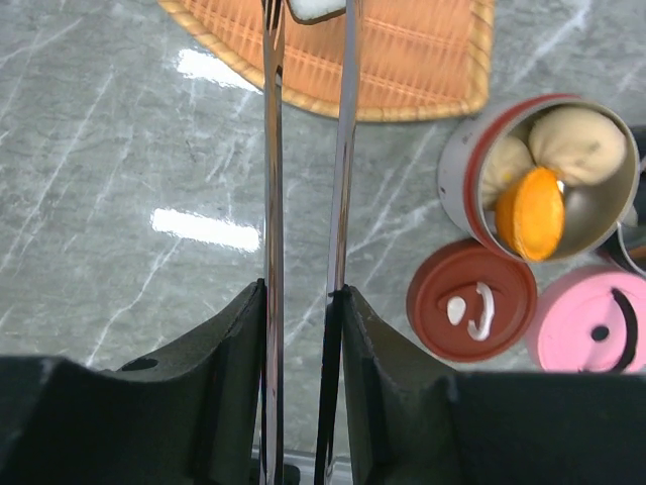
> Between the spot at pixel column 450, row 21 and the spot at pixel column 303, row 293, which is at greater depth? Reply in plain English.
The farther one is the spot at pixel column 303, row 293.
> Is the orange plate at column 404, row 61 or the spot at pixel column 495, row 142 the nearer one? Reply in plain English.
the spot at pixel column 495, row 142
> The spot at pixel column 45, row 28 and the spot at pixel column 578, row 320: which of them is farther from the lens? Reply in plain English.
Looks like the spot at pixel column 578, row 320.
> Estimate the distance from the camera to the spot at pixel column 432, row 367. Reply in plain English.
I'd say 76 millimeters.
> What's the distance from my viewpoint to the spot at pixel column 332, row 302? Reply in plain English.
Depth: 138 millimeters.
